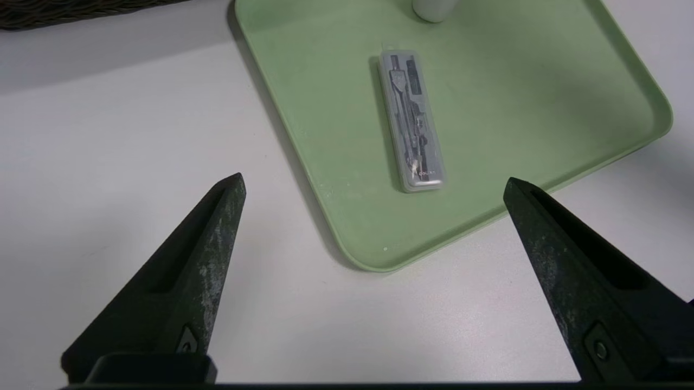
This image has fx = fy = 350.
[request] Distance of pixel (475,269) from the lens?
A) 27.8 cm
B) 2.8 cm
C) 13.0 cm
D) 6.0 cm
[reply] A) 27.8 cm
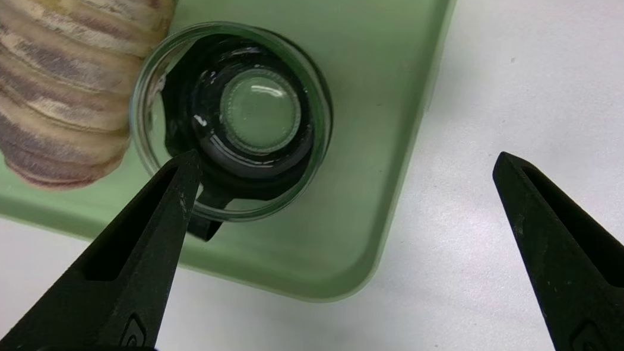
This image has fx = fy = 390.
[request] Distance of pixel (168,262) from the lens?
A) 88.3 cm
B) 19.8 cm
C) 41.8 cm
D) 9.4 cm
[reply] D) 9.4 cm
